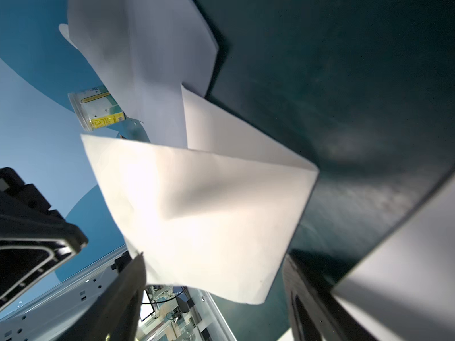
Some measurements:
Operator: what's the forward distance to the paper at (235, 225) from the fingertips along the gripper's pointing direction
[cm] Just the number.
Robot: 1.4
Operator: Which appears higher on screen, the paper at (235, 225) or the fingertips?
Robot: the paper at (235, 225)
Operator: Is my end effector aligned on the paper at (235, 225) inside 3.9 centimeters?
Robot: yep
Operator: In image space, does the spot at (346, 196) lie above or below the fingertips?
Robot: above
